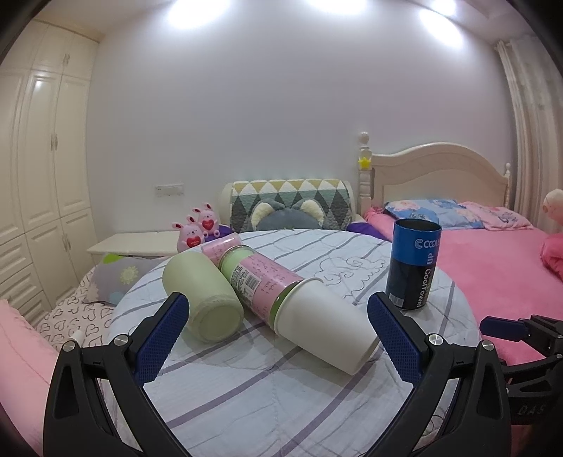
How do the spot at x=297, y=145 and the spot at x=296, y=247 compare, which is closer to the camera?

the spot at x=296, y=247

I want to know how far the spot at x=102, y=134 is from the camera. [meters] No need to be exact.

1.24 m

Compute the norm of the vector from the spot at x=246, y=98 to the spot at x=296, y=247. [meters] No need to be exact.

1.14 m

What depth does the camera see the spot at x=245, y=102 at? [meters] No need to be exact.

1.17 m

